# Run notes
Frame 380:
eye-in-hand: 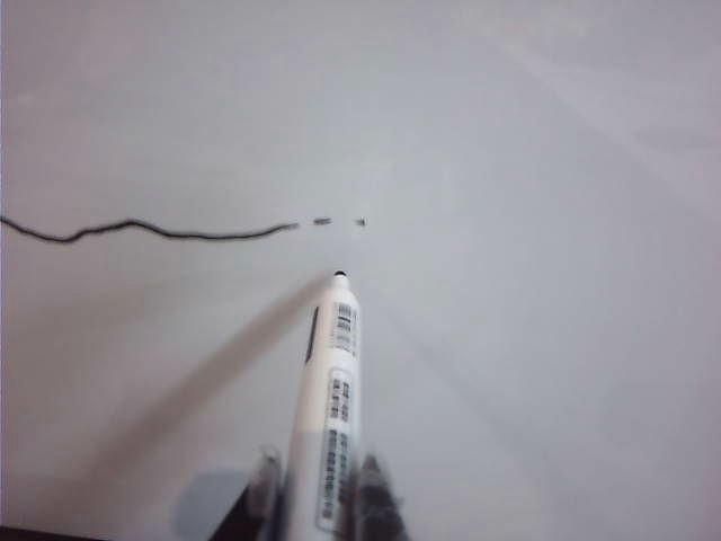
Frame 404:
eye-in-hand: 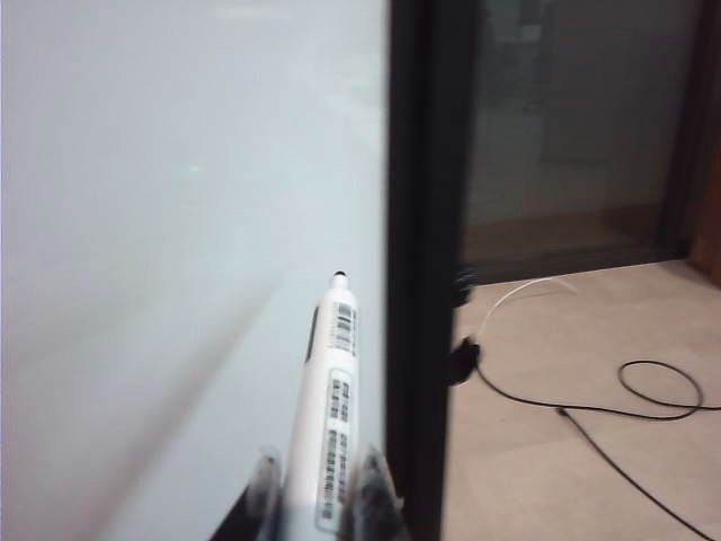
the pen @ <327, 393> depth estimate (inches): 4.4
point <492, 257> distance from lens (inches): 97.9
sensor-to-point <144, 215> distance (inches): 9.1
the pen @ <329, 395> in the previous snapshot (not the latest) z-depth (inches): 4.4
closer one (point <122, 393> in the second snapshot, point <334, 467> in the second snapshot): point <334, 467> in the second snapshot
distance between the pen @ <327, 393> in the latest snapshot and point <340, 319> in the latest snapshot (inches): 1.3
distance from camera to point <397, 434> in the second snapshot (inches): 12.1
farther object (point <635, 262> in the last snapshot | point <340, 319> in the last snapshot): point <635, 262> in the last snapshot
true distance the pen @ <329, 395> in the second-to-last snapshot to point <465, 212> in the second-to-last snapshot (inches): 7.3
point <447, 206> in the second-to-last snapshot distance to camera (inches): 10.8
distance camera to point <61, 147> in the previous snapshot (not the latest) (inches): 10.1
